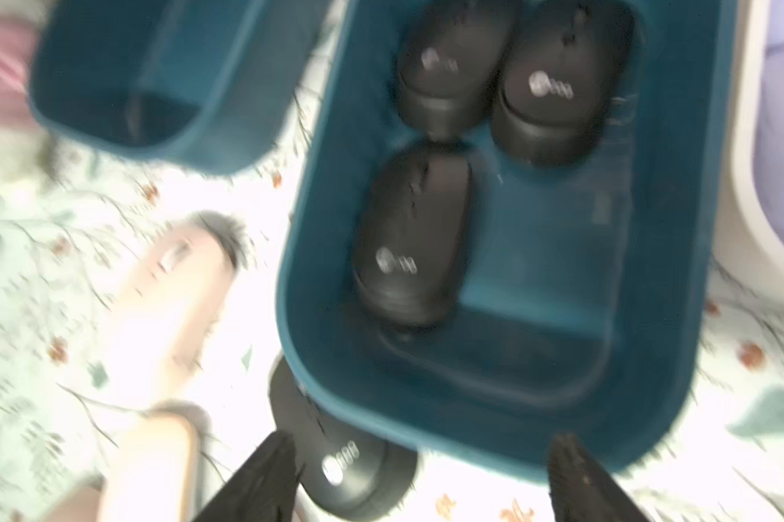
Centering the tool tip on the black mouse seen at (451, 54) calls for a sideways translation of 0.015 m right.
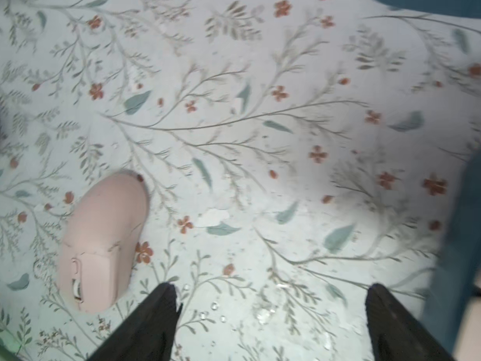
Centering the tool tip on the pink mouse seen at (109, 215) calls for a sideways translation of 0.137 m left.
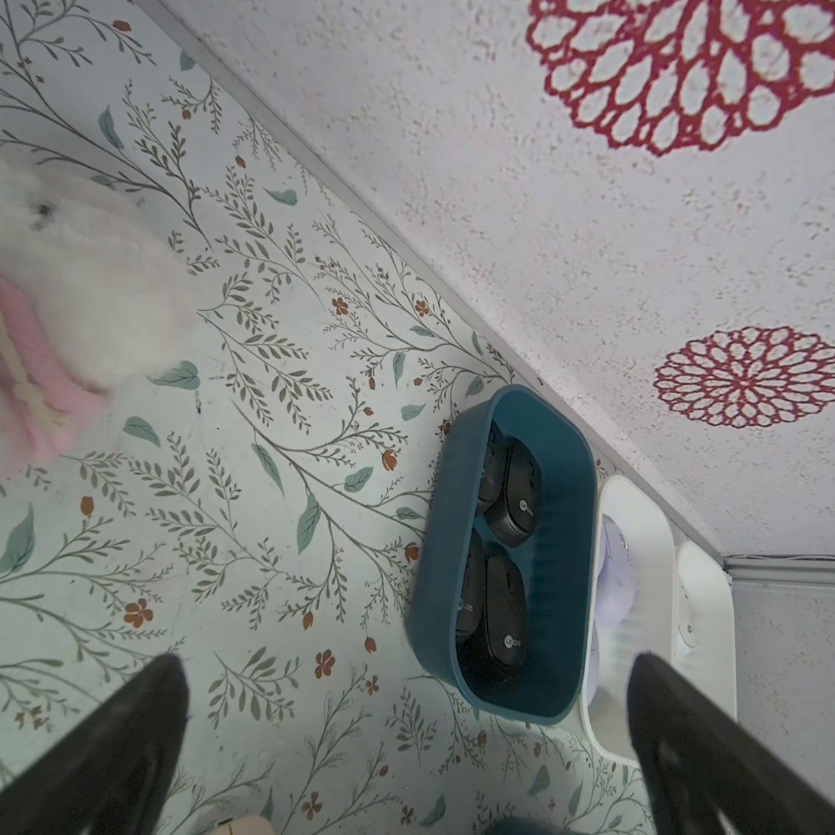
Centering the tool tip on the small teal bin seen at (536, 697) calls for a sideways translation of 0.102 m right.
